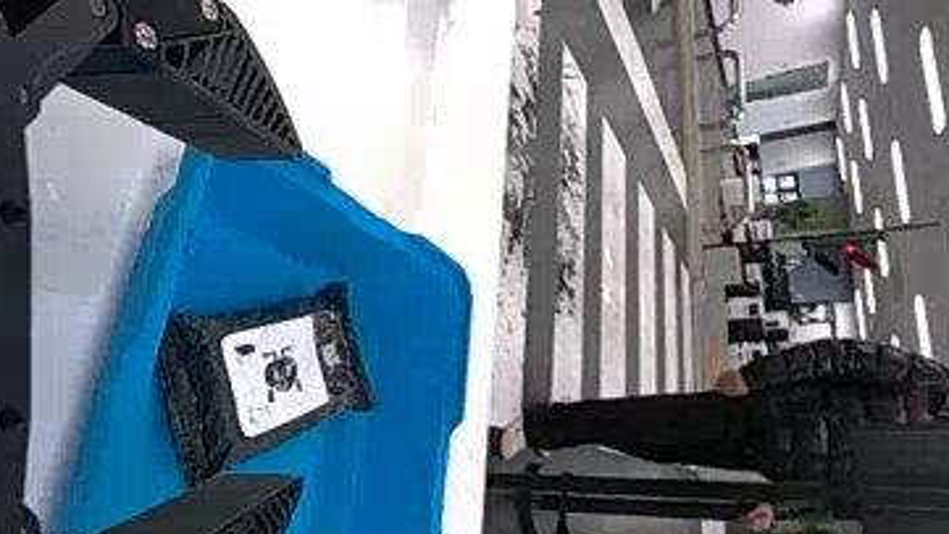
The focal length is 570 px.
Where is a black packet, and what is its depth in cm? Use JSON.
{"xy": [261, 366], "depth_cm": 31.3}
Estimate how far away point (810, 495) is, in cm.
135.4
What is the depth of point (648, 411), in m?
2.261
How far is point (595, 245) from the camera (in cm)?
347.2
